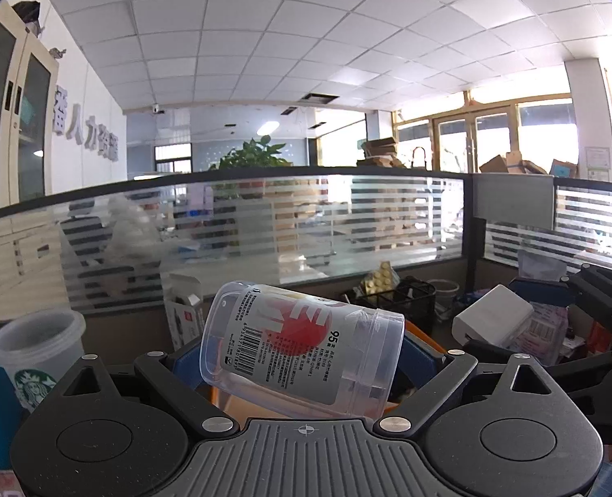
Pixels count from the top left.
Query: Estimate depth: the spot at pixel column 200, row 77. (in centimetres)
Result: I'd estimate 324.8 centimetres.
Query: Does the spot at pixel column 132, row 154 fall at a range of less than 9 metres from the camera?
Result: Yes
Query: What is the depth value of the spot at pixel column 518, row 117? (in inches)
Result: The depth is 120.5 inches.
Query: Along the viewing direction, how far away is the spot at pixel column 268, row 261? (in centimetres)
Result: Roughly 53.7 centimetres.
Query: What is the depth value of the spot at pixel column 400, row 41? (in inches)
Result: 98.5 inches.
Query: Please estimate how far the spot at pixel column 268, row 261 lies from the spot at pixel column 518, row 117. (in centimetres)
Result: They're about 427.9 centimetres apart.
